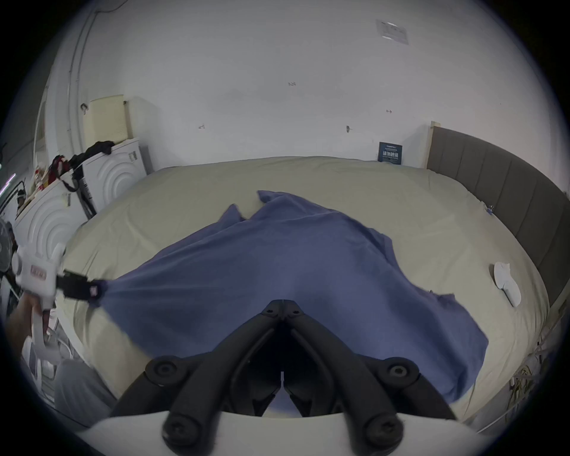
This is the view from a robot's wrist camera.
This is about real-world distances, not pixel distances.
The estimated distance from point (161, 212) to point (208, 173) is 38.8 cm.
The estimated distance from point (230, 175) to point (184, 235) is 42.1 cm.
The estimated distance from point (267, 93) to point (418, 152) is 107.0 cm.
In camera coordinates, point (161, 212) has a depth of 46.0 cm.
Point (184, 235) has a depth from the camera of 35.4 cm.
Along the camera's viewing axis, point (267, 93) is 80.7 cm out.
